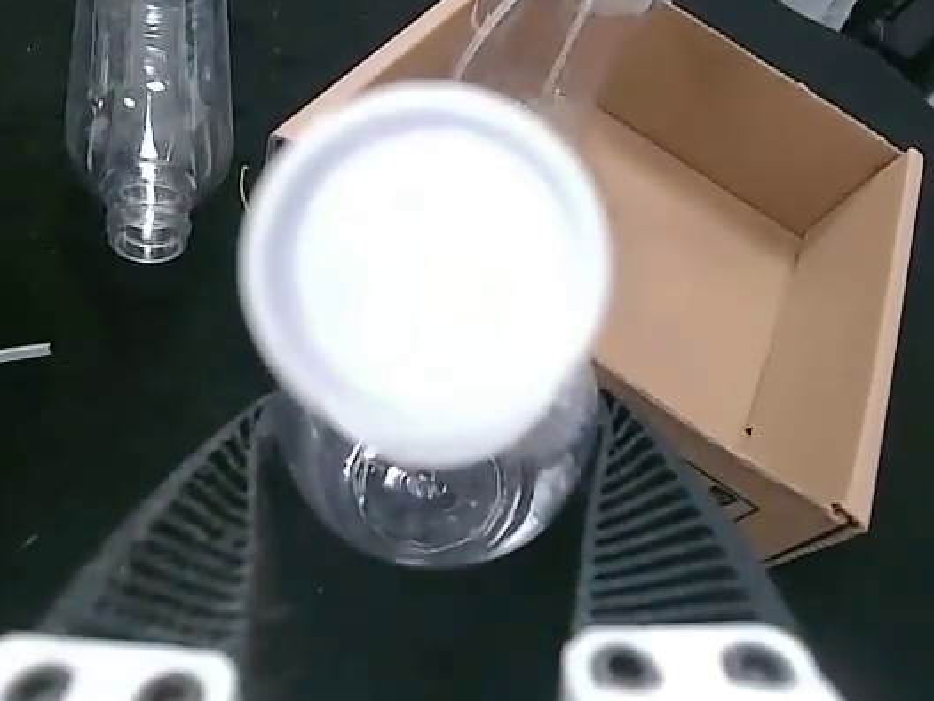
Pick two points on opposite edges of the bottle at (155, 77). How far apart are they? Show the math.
Real span ≈ 3.9 cm
Endpoints: (70, 77), (229, 77)
Span in the image = 229 − 70 = 159 px
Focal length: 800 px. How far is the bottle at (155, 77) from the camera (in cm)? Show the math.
Depth = focal length × real span / span in the image = 800 × 3.9 / 159 = 19.6 cm
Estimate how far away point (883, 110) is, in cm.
35.2
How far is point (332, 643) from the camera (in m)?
0.176
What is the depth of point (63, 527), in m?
0.172
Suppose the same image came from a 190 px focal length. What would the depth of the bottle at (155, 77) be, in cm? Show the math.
Depth = focal length × real span / span in the image = 190 × 3.9 / 159 = 4.7 cm
